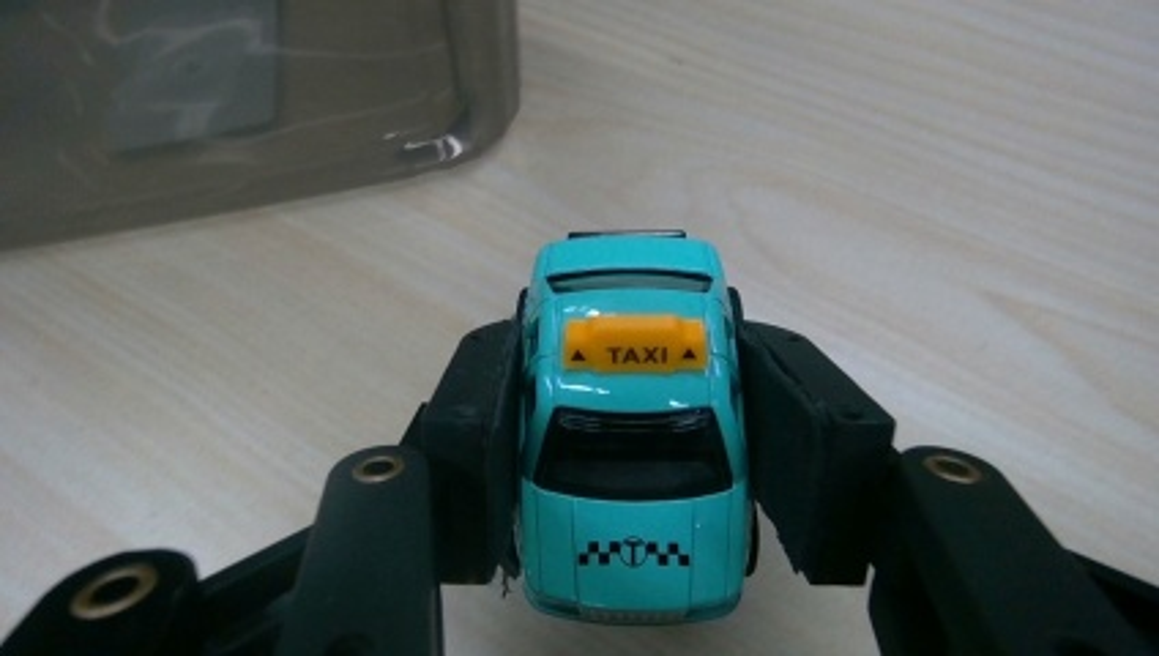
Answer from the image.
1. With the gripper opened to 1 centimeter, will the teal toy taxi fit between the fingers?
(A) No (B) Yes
A
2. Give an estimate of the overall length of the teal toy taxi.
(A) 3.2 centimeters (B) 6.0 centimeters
B
